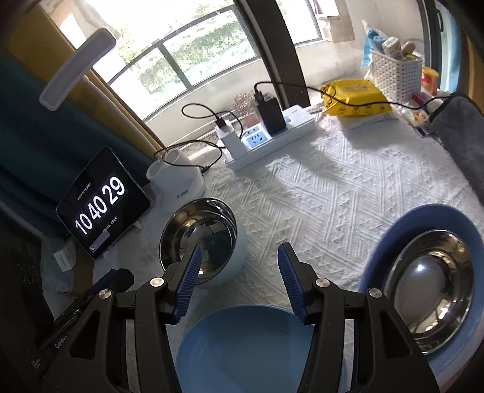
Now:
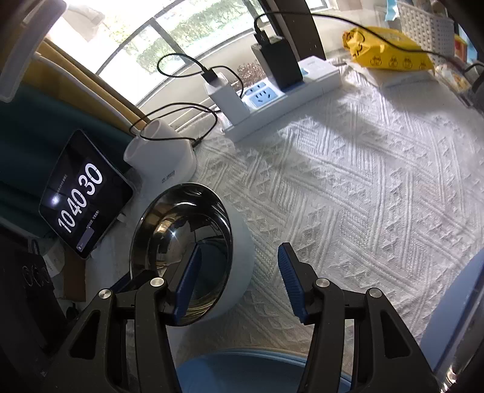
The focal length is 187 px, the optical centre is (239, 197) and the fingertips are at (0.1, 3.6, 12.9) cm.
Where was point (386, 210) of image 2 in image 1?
[336, 217]
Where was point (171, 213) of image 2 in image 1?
[196, 215]
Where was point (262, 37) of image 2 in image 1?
[259, 97]
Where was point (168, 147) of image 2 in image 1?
[184, 172]
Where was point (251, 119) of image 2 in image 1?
[247, 156]
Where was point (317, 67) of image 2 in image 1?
[298, 115]
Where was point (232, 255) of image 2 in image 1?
[235, 246]
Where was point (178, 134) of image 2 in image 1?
[192, 162]
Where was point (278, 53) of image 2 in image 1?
[269, 108]
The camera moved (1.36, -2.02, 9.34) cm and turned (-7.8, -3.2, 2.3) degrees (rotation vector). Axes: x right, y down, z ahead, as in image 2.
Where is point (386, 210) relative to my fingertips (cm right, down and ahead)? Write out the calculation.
In image 1: (336, 217)
Lens distortion: too large to triangulate
Depth ~ 12.7 cm
Right of the camera ~ 13.0 cm
Down from the camera ~ 1.2 cm
Offset = (right, down, depth) - fingertips = (13.0, 1.2, 12.7) - (0.1, 3.6, 12.9) = (12.9, -2.4, -0.2) cm
Would the fingertips close on that exact spot? no
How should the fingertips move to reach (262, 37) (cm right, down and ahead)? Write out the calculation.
In image 1: (259, 97)
Lens distortion: too large to triangulate
Depth ~ 15.3 cm
Right of the camera ~ 2.6 cm
Down from the camera ~ -18.2 cm
Offset = (right, down, depth) - fingertips = (2.6, -18.2, 15.3) - (0.1, 3.6, 12.9) = (2.5, -21.8, 2.4) cm
Would the fingertips close on that exact spot? no
